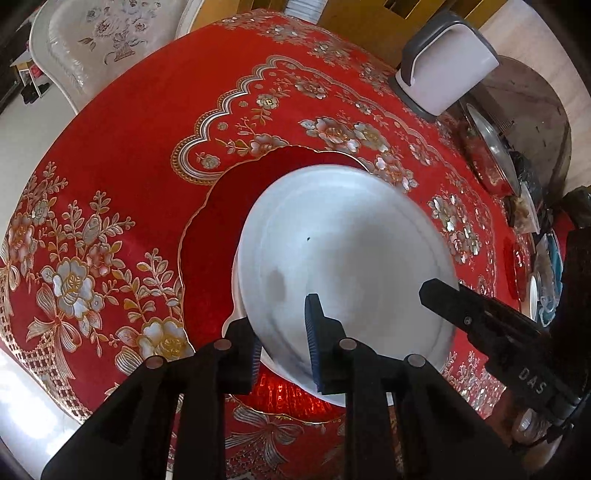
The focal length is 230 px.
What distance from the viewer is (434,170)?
305 millimetres

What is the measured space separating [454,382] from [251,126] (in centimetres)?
43.0

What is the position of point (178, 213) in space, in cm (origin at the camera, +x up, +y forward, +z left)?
(2.3, 17.1, 8.7)

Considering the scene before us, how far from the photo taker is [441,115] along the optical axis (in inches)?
16.52

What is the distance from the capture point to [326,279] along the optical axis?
15.4cm

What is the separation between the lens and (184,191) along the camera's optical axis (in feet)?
0.581

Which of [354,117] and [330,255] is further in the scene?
[354,117]

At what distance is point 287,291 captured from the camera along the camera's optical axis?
134 millimetres

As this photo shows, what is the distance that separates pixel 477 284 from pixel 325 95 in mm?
385

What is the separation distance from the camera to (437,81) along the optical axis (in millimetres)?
273

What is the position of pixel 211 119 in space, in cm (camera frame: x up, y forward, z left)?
(12.9, 20.5, 7.7)

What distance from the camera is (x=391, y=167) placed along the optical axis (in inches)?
10.39

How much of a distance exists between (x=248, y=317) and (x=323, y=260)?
0.079m

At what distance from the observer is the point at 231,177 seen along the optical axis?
0.143 m

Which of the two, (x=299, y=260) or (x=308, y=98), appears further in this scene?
(x=308, y=98)

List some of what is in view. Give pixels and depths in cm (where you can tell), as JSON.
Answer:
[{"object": "white plate", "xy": [343, 251], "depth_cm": 16.0}, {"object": "tabletop", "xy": [122, 147], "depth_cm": 16.8}, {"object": "red plate", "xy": [218, 240], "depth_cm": 12.9}, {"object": "white pitcher", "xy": [447, 74]}]

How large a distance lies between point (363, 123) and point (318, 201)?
8.42 inches

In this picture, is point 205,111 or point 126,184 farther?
point 205,111
